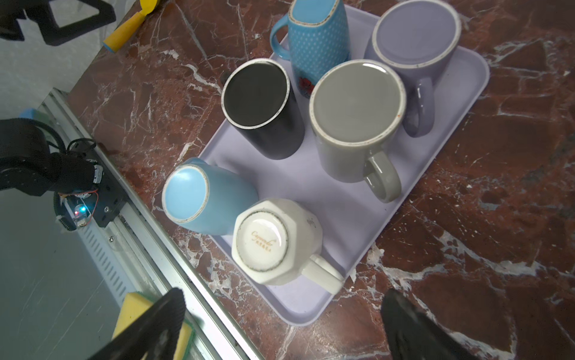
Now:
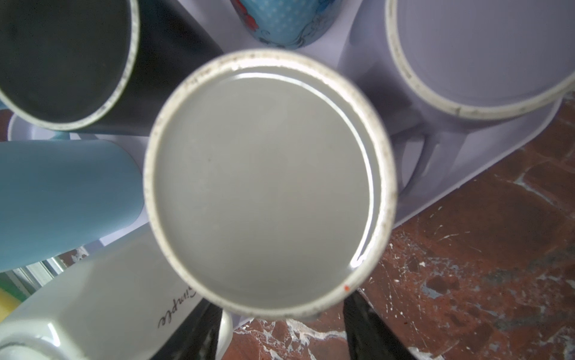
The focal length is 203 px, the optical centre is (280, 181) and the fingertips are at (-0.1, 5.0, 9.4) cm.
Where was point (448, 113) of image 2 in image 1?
[414, 68]
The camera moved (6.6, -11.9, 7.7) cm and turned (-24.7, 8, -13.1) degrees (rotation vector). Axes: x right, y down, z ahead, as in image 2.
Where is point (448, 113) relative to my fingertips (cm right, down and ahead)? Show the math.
In image 1: (414, 68)
Lens distortion: small, but non-square pixels can throw off triangulation
Depth ≈ 7.4 cm
Right of the camera ≈ 6.2 cm
Down from the camera ≈ -2.3 cm
From the fingertips = (right, down, depth) − fingertips = (6.2, -2.3, 7.4) − (-0.1, 5.0, 9.4) = (6.3, -7.3, -2.0) cm
If I closed now, would that point be between the fingertips? no
